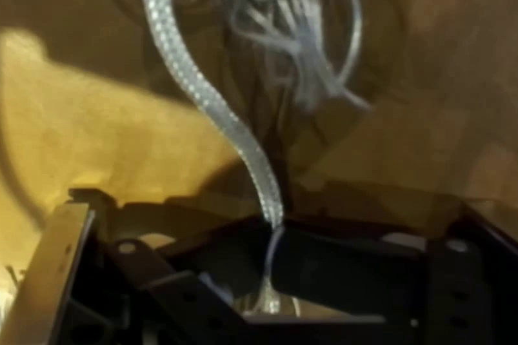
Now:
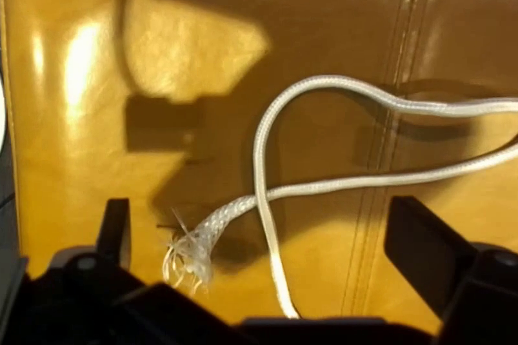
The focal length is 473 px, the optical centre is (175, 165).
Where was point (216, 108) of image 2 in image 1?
out of view
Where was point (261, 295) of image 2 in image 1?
out of view
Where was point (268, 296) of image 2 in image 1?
out of view
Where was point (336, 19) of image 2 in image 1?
out of view
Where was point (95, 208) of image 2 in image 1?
out of view
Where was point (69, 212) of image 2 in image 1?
out of view
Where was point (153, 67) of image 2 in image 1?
out of view
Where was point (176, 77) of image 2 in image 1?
out of view
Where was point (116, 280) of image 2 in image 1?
on the gripper
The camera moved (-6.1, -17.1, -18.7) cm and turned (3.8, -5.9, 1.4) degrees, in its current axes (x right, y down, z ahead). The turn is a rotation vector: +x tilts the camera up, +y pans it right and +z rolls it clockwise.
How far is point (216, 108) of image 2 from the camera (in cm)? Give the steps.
In image 1: out of view, so can't triangulate
Depth ≈ 27.3 cm
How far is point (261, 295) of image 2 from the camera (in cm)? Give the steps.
In image 1: out of view, so can't triangulate
Depth ≈ 29.3 cm
